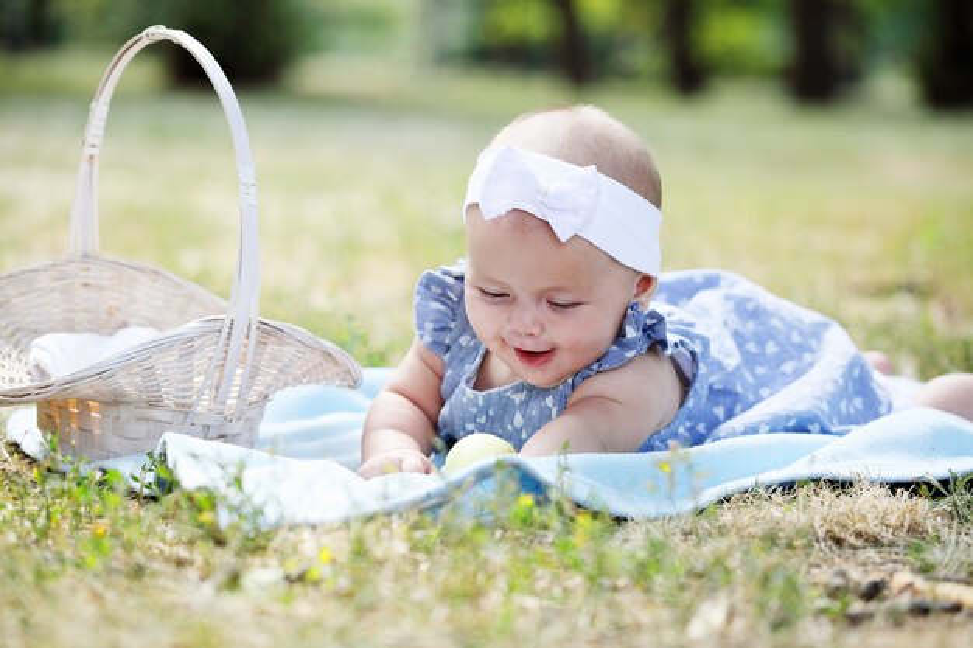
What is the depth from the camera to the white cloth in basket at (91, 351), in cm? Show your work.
Opposite edges: (31, 376), (155, 329)
Physical span parallel to the image plane: about 38.3 cm
Apparent span = sqrt((155 - 31)^2 + (376 - 329)^2) = 133 px
Focal length: about 1220 px
Distance from the camera = focal length * physical span / apparent span = 1220 * 38.3 / 133 = 351.3 cm
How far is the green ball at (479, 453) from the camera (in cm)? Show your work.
Opposite edges: (441, 471), (514, 447)
Physical span parallel to the image plane: about 19.1 cm
Apparent span = sqrt((514 - 441)^2 + (471 - 447)^2) = 77 px
Distance from the camera = focal length * physical span / apparent span = 1220 * 19.1 / 77 = 302.6 cm
